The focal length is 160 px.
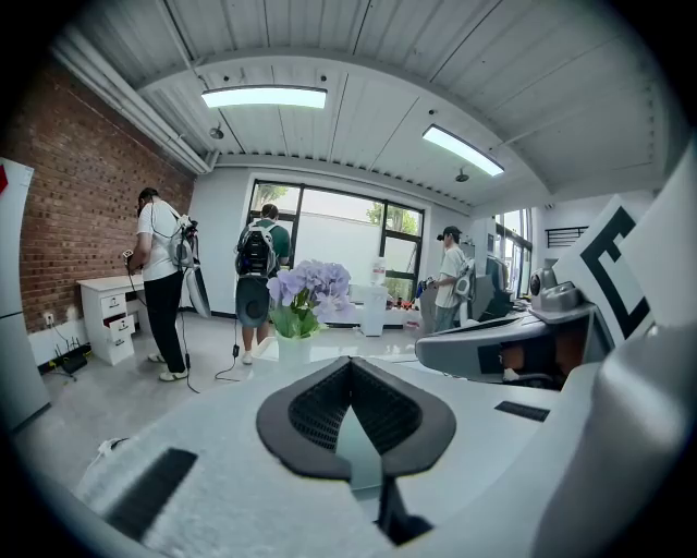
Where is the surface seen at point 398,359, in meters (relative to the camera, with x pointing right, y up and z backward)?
(0.179, -0.297, -0.545)

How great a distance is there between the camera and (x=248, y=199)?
7.891 feet

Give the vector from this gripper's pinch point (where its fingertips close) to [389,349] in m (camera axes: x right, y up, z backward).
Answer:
(0.580, -0.991, -2.114)

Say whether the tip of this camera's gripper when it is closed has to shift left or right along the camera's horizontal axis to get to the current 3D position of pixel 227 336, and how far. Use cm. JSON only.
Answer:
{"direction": "left", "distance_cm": 164.9}

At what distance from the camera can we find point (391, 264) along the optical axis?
3.232 m

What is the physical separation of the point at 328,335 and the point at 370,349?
0.706 m

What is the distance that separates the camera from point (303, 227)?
9.191ft

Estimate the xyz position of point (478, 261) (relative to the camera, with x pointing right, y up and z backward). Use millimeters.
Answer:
(2739, 337, -2933)

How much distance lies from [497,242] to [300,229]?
497.0cm

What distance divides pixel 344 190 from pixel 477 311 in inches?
121.71

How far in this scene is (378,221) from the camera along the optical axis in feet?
10.083

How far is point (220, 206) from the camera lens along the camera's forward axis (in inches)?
86.88

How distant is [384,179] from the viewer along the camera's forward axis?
8.617 ft

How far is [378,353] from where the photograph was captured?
207.9cm

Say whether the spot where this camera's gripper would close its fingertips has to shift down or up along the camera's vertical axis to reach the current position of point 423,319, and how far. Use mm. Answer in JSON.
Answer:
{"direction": "down", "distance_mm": 594}

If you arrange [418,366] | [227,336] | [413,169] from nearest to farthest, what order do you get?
[418,366] < [227,336] < [413,169]

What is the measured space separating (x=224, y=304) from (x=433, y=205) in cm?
435.0

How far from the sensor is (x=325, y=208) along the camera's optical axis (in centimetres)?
285.8

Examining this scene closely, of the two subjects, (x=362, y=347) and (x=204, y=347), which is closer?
(x=204, y=347)

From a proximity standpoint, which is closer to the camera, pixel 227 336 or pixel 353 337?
pixel 227 336

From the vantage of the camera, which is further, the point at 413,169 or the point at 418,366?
the point at 413,169

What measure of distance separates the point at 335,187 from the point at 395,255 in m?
1.739

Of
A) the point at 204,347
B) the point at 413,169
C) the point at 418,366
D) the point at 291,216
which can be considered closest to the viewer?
the point at 418,366

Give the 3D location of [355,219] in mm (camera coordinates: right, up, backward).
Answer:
(131, 1078, -2984)

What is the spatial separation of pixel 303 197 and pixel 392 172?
1.636m

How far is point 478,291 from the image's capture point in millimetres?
2400

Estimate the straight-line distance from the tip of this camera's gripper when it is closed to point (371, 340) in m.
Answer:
2.548
